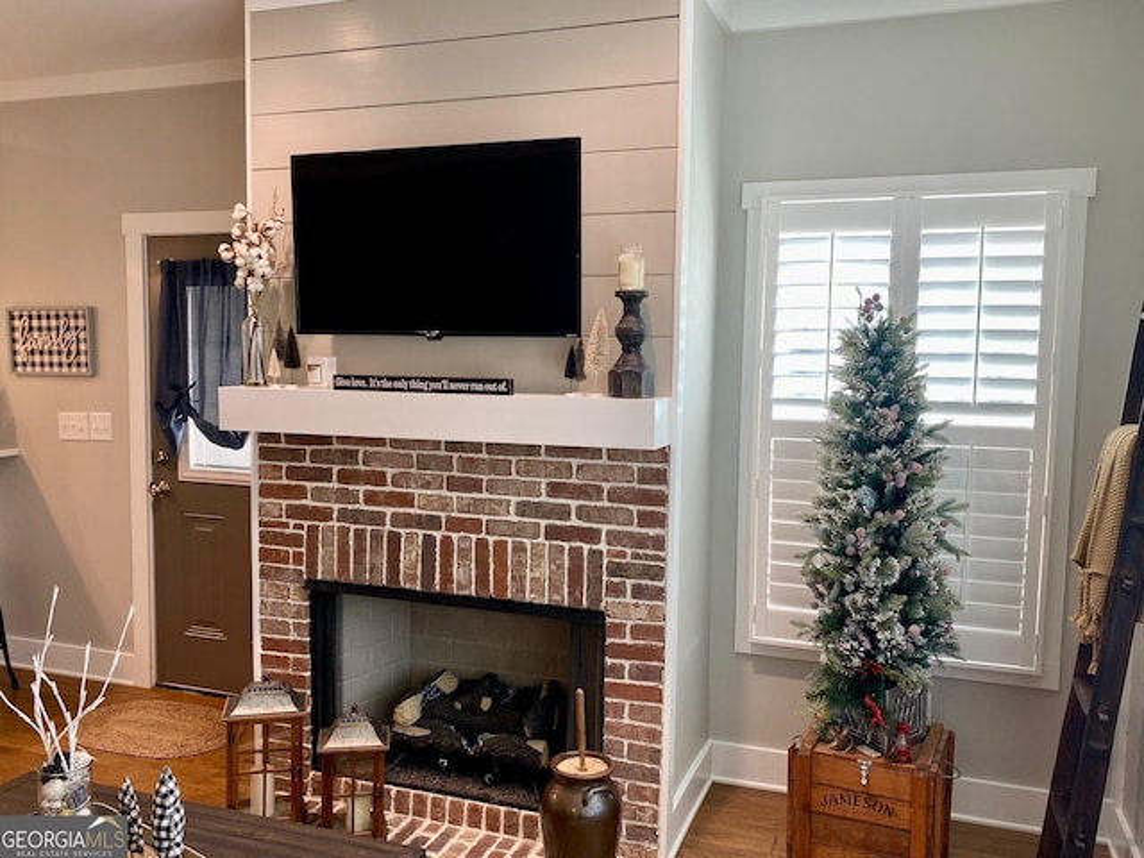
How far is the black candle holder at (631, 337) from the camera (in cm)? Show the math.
Edge pixels: (631, 289), (631, 398)
Physical size: about 31.3 cm
Apparent size = 398 - 289 = 109 px
Focal length: about 960 px
Depth = focal length * physical size / apparent size = 960 * 31.3 / 109 = 275.7 cm
